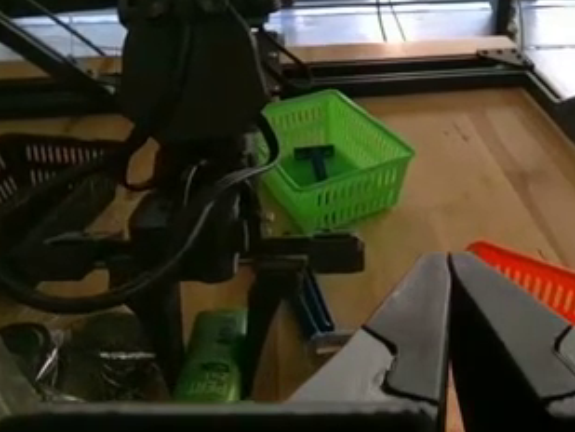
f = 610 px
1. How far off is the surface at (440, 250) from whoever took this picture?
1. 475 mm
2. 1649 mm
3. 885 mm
1.
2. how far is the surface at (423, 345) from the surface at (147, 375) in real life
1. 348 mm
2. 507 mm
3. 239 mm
1.
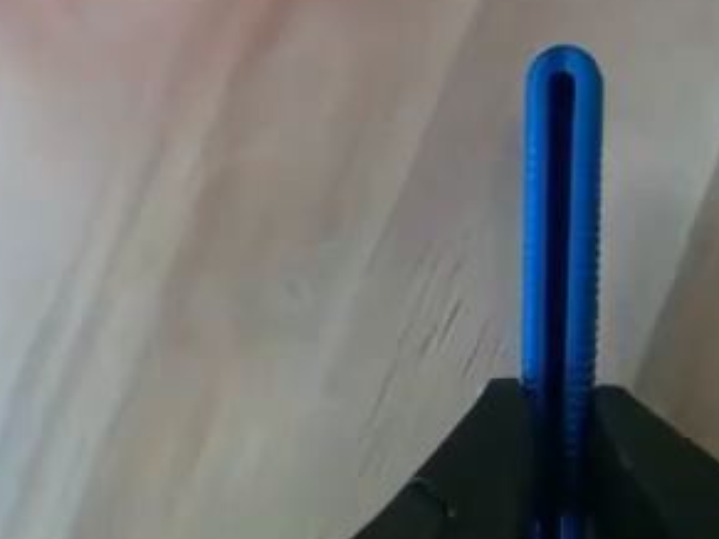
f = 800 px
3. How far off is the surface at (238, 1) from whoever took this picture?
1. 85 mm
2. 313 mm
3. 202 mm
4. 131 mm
4.
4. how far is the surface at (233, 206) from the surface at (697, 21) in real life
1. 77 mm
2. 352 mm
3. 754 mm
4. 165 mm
1.
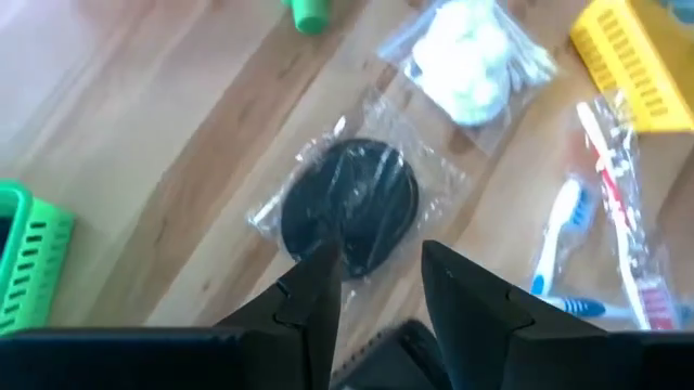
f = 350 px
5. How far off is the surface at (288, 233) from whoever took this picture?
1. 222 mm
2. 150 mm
1.
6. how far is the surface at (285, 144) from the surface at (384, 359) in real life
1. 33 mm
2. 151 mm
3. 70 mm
2.
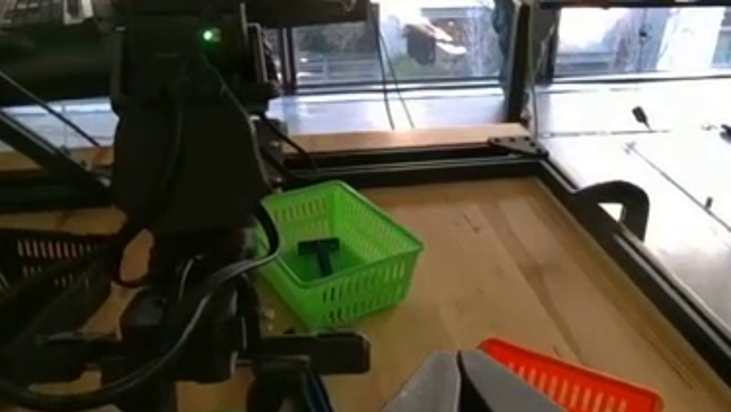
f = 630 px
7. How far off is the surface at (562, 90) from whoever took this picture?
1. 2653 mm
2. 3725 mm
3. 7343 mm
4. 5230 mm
2.
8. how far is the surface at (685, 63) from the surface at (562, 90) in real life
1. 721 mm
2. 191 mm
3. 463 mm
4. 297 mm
1.
